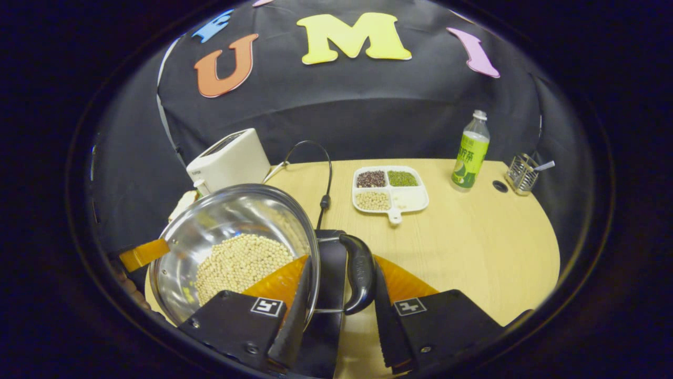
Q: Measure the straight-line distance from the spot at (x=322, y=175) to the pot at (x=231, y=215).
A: 27 cm
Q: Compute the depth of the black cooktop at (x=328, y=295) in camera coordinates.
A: 16 cm
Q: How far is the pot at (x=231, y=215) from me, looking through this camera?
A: 23 cm
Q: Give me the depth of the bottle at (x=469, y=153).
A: 26 cm
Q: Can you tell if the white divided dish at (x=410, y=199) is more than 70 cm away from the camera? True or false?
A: False
